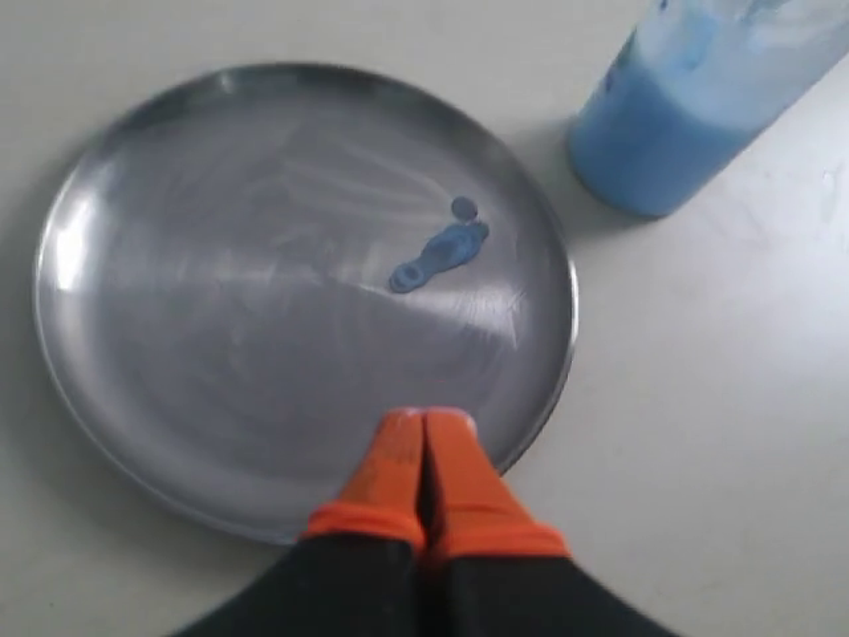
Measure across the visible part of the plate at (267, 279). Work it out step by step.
Physical size ≈ 25.8 cm
Edges: (51, 373), (551, 209)
Apparent size = √((551 − 51)² + (373 − 209)²) = 526 px
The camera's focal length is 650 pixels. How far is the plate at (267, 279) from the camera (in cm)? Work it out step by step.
Depth = focal length × physical size ÷ apparent size = 650 × 25.8 ÷ 526 = 31.9 cm
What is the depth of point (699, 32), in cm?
29.1
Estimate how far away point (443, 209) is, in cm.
36.9
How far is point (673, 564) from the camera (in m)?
0.309
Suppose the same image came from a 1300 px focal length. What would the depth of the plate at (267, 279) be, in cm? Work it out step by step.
Depth = focal length × physical size ÷ apparent size = 1300 × 25.8 ÷ 526 = 63.8 cm
